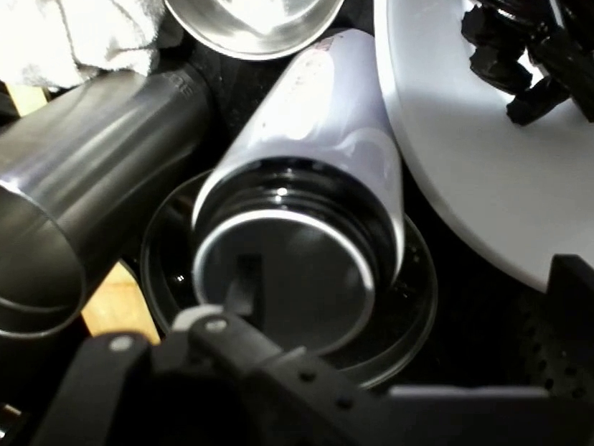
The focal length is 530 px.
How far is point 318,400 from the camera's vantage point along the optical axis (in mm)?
86

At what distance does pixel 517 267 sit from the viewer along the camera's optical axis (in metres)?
0.225

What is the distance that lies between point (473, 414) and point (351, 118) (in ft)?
0.427

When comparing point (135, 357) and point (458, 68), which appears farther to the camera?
point (458, 68)

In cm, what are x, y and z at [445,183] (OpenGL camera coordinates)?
(6.3, 1.7, -22.0)

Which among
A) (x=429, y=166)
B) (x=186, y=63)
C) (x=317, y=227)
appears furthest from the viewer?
(x=186, y=63)

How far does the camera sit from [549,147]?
295mm

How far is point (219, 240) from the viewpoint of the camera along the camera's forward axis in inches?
5.85

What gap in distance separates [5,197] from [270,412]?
19.4cm

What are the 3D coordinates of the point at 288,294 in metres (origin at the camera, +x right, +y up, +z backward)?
(-0.003, -0.021, -0.157)

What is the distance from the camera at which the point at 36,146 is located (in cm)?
21.9

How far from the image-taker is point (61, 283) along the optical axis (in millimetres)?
241

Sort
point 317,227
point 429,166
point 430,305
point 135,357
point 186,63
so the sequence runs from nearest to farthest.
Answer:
point 135,357
point 317,227
point 429,166
point 186,63
point 430,305

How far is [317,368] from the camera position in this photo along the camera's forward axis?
94mm

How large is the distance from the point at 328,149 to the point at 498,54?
0.522 ft

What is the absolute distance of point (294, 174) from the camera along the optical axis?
0.501ft

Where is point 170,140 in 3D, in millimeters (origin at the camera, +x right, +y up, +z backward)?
(-71, 46, -297)

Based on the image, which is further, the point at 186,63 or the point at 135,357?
the point at 186,63

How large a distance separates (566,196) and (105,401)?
0.828 feet

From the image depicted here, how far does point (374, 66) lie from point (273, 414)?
20.5cm

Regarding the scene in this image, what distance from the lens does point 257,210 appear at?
0.144 m

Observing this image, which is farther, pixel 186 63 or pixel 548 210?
pixel 186 63

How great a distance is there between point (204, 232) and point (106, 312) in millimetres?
328
